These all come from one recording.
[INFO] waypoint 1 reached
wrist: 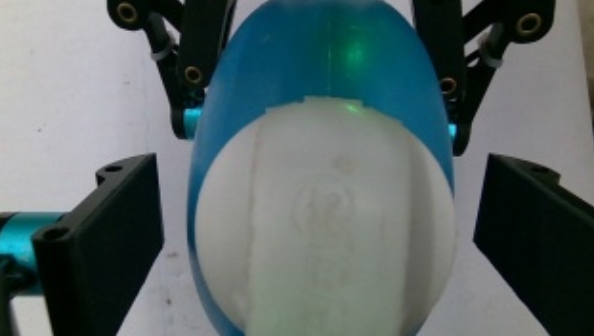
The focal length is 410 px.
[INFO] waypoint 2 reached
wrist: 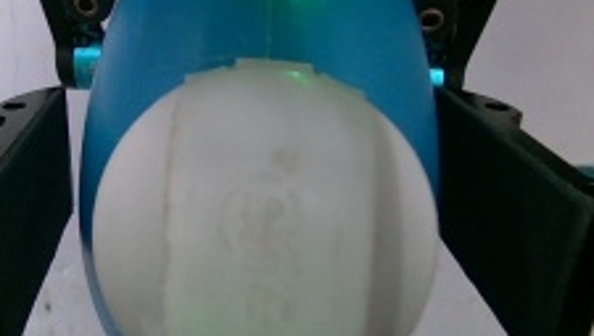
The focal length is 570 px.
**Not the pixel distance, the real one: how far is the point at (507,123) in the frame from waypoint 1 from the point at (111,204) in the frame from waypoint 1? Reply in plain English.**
My estimate is 10.7 inches.

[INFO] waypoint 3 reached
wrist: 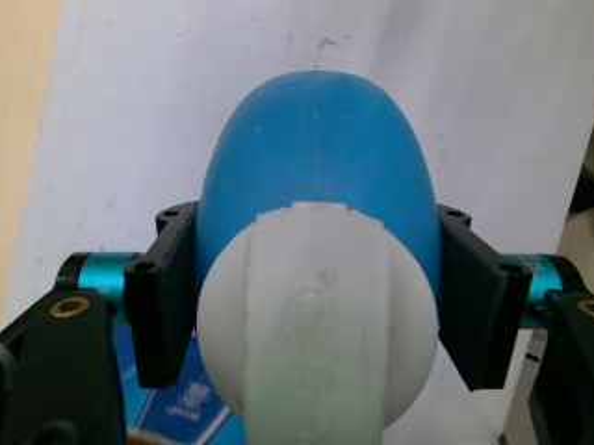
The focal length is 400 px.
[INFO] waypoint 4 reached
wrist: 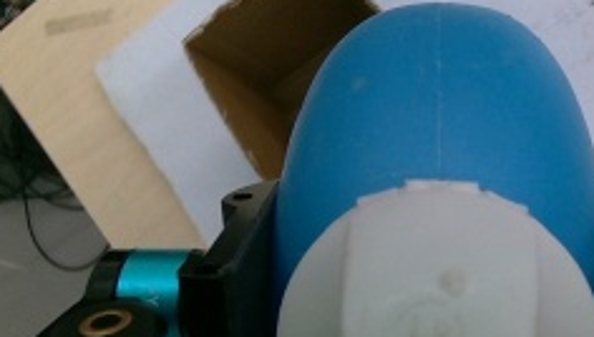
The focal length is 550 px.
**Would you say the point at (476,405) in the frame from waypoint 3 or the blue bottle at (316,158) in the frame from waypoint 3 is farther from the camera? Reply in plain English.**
The point at (476,405) in the frame from waypoint 3 is the more distant one.

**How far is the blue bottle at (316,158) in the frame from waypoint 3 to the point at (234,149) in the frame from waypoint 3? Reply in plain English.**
~0.8 inches

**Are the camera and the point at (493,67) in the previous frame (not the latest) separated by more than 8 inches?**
yes

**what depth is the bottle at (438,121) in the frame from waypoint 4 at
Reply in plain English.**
Estimated at 3.2 inches.

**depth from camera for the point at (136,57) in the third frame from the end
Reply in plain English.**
It's 3.7 inches away.

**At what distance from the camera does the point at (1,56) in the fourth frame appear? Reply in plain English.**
Maybe 22.2 inches.

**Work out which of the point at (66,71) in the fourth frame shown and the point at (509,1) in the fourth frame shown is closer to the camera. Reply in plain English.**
Closer: the point at (509,1) in the fourth frame shown

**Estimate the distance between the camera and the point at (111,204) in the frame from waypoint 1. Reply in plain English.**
Roughly 3.0 inches from the viewpoint.

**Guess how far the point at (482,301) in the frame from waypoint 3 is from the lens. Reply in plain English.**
3.2 inches from the camera.

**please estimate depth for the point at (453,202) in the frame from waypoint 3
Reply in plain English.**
Somewhere near 14.5 inches.

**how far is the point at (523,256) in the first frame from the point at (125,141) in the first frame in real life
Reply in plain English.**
About 10.2 inches.

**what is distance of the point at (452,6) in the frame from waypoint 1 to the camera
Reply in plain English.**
It's 4.7 inches away.

